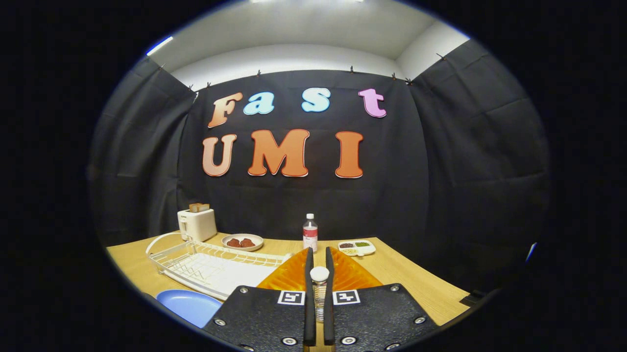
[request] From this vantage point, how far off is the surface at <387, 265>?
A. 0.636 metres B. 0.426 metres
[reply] B
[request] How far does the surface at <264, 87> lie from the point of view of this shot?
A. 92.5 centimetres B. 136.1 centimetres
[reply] A
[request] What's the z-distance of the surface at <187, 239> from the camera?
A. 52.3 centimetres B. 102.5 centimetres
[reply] A
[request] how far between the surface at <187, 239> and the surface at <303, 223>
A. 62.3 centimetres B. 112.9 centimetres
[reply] A
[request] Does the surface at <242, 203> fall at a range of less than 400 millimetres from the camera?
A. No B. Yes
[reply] A
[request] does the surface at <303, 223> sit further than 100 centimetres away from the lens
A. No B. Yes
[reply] A
